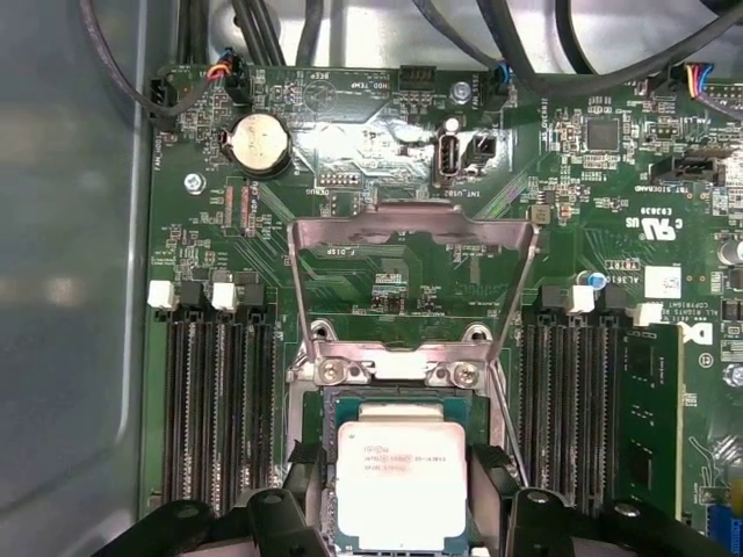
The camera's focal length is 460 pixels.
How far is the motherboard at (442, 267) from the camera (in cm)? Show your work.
Physical size ≈ 13.9 cm
Edge pixels: (441, 465), (444, 70)
Apparent size = sqrt((444 - 441)^2 + (465 - 70)^2) = 395 px
Depth = focal length * physical size / apparent size = 460 * 13.9 / 395 = 16.2 cm
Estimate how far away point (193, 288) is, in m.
0.147
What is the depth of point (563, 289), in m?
0.163
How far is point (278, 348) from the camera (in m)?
0.163
